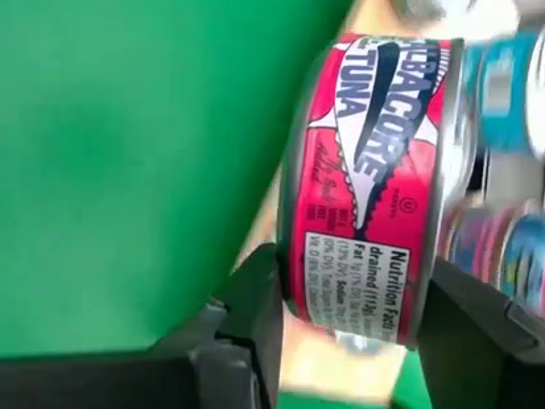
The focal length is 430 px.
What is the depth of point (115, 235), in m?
0.245
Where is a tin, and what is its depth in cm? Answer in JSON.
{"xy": [380, 158], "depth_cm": 8.2}
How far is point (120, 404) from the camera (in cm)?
3.6
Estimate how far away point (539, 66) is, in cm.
26.8
